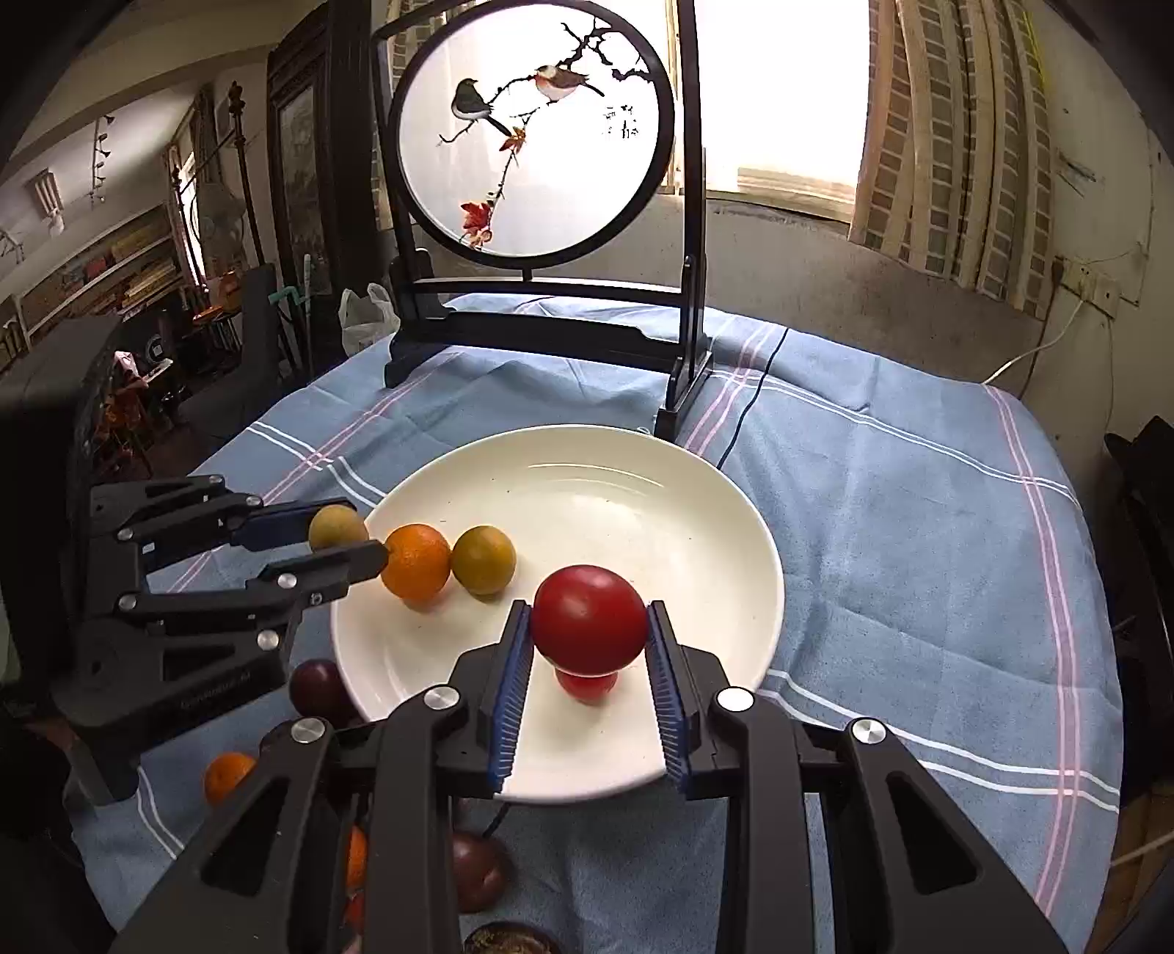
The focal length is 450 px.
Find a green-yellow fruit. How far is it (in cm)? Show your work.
Location: (481, 560)
Edges: (460, 536), (508, 584)
Size in pixels = sqrt((508 - 460)^2 + (584 - 536)^2) = 68 px
Actual size: about 3.9 cm
Distance from the camera = focal length * actual size / size in pixels = 450 * 3.9 / 68 = 25.8 cm
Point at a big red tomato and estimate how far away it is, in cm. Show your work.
Location: (590, 621)
Edges: (538, 588), (629, 663)
Size in pixels = sqrt((629 - 538)^2 + (663 - 588)^2) = 118 px
Actual size: about 3.0 cm
Distance from the camera = focal length * actual size / size in pixels = 450 * 3.0 / 118 = 11.4 cm
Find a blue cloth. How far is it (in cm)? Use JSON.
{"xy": [881, 478], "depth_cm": 32.6}
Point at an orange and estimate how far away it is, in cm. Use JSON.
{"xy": [415, 562], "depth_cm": 23.7}
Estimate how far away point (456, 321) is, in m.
0.492
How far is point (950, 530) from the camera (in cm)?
27.4
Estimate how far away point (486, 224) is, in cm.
38.7
